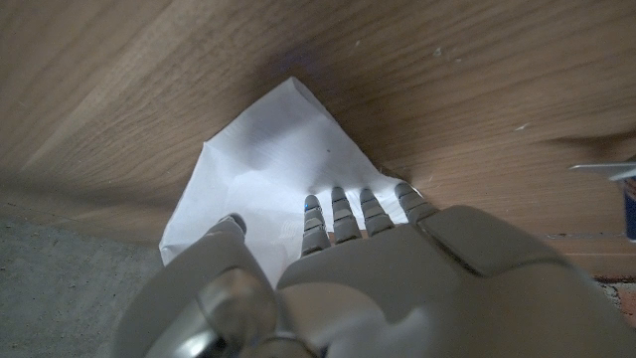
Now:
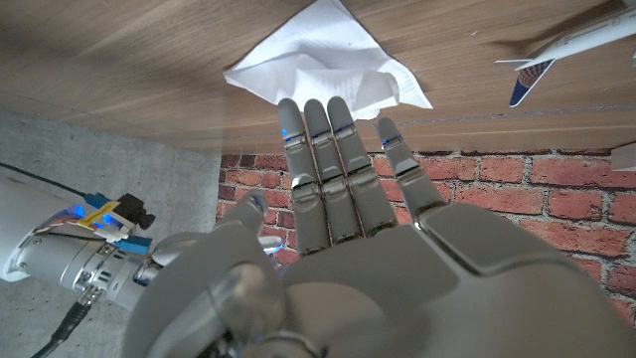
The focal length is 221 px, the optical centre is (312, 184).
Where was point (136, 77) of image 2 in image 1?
[97, 184]
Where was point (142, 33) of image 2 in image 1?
[79, 137]
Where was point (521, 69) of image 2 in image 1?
[624, 177]
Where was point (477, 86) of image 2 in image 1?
[526, 199]
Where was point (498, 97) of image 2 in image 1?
[558, 214]
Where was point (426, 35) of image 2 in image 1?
[444, 131]
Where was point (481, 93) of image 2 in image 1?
[533, 209]
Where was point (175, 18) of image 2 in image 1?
[106, 118]
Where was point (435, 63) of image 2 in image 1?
[461, 169]
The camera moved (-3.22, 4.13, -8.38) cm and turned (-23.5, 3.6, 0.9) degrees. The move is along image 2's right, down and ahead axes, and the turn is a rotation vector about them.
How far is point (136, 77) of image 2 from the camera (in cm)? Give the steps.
Same point in image 1: (97, 184)
Lens distortion: small, but non-square pixels can throw off triangulation
Depth by eye ≈ 32.7 cm
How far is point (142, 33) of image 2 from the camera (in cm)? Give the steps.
Same point in image 1: (79, 137)
Lens distortion: small, but non-square pixels can throw off triangulation
Depth by eye ≈ 22.8 cm
